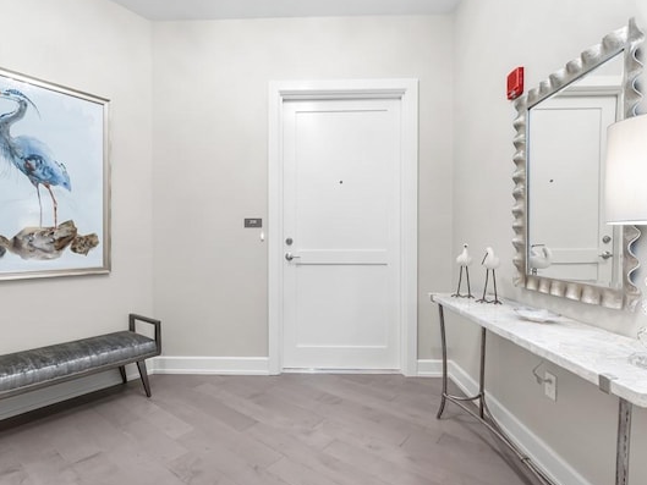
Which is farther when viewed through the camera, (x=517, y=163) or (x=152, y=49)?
(x=152, y=49)

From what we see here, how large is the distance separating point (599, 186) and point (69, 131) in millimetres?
2898

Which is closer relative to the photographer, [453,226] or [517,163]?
[517,163]

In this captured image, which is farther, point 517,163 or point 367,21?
point 367,21

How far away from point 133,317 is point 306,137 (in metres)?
1.92

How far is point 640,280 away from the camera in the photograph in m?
1.22

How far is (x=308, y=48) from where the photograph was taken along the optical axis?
2.65 m

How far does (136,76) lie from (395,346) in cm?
295

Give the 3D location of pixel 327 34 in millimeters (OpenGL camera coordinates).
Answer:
(20, 1615, -2649)

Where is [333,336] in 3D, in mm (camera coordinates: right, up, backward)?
(71, -769, -2765)

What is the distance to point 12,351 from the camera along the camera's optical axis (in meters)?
1.90

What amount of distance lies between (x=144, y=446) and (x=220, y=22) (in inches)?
116

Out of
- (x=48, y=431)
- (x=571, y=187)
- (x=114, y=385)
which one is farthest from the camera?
(x=114, y=385)

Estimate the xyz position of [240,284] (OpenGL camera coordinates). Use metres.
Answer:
(-0.68, -0.34, -2.68)

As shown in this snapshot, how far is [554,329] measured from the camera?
1361 millimetres

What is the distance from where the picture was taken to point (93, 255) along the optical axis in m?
2.29

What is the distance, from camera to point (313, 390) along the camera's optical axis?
7.85ft

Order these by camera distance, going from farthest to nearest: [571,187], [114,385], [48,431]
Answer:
1. [114,385]
2. [48,431]
3. [571,187]

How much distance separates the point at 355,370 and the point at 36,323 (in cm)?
224

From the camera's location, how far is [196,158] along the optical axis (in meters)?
2.66

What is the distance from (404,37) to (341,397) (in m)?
2.71

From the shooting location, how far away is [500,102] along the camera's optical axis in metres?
2.06

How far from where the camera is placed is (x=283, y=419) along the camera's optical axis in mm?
1992
